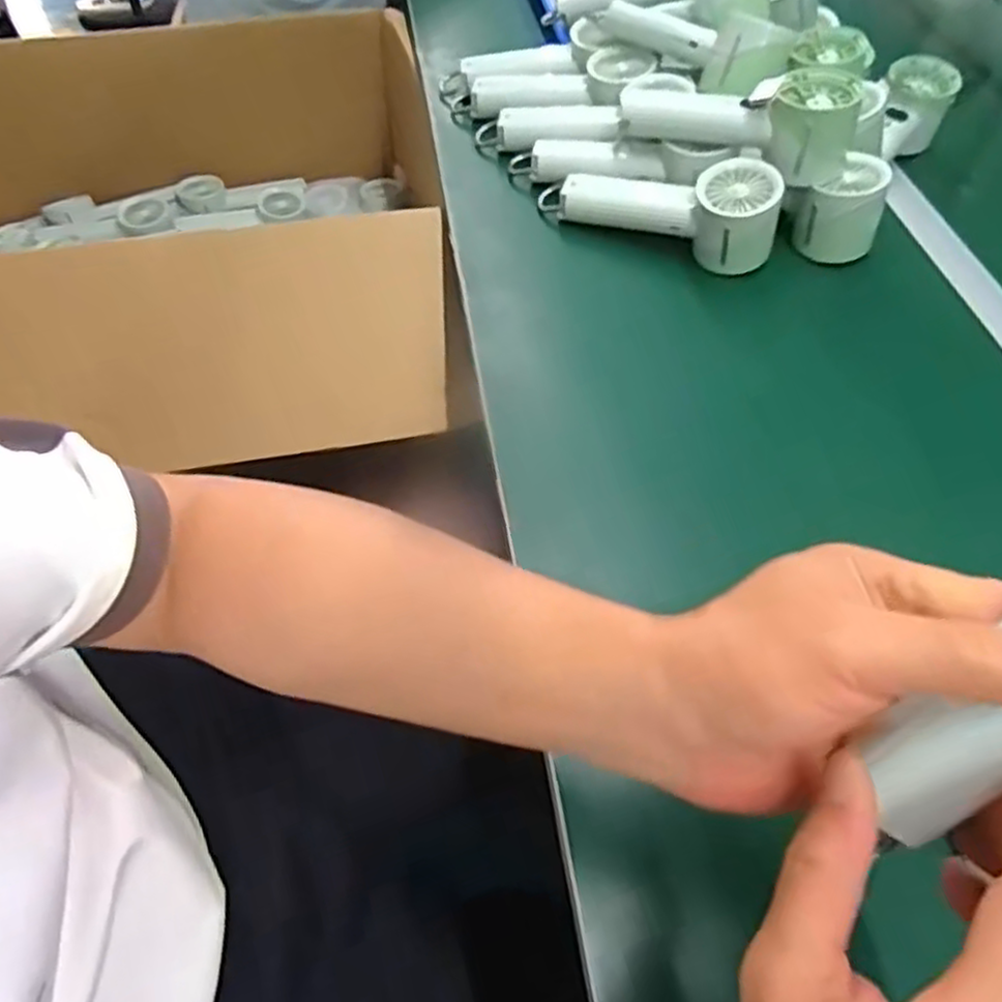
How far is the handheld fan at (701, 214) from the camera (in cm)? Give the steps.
Opposite edges: (538, 207), (781, 207)
True size ~ 20.2 cm
Size in pixels = 781 - 538 = 243 px
Focal length ~ 720 px
Depth = focal length * true size / size in pixels = 720 * 20.2 / 243 = 59.9 cm
